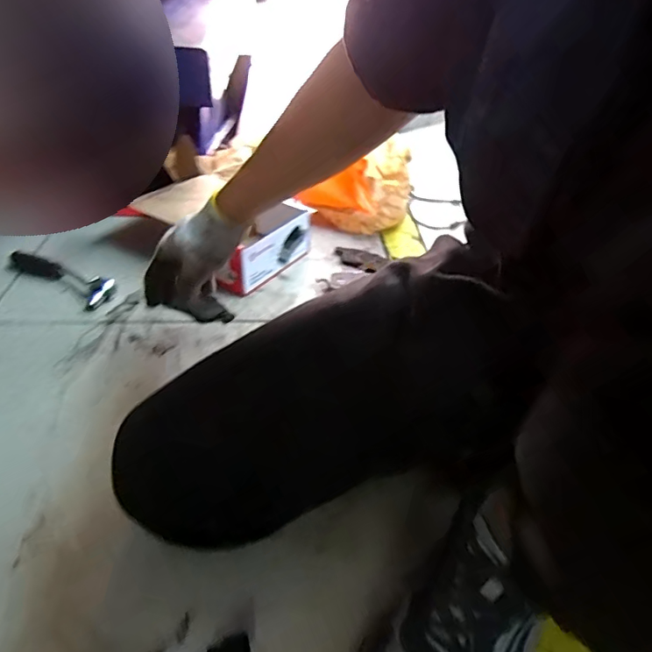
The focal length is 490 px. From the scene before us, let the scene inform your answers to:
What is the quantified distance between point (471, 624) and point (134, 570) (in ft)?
0.91

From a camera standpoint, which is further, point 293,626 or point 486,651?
point 293,626

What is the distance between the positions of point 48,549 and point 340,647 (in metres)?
0.27

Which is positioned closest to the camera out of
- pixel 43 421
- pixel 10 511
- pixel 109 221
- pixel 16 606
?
pixel 16 606

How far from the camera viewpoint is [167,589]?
40.9 cm

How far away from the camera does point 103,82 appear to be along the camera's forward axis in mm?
829

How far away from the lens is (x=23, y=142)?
79.3cm

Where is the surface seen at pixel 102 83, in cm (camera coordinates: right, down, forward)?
(-37.6, -40.7, 82.4)

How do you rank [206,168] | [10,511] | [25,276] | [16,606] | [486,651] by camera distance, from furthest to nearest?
[206,168] > [25,276] > [10,511] > [16,606] > [486,651]

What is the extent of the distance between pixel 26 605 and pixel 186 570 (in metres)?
0.13

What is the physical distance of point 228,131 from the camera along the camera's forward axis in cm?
158.2

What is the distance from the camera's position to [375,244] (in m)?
0.90

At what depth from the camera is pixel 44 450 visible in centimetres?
51.6

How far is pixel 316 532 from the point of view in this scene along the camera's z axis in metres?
0.45

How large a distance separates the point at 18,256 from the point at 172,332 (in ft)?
0.95

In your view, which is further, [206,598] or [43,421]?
[43,421]

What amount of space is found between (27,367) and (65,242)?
30.0cm

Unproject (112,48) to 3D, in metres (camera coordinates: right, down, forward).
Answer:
(-0.352, -0.458, 0.811)

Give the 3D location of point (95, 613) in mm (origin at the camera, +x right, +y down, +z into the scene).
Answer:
(-187, 232, 390)

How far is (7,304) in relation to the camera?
699mm

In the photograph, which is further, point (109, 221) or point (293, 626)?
point (109, 221)

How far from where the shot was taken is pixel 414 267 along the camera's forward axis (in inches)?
15.94

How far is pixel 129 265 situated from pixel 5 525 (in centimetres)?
45.2
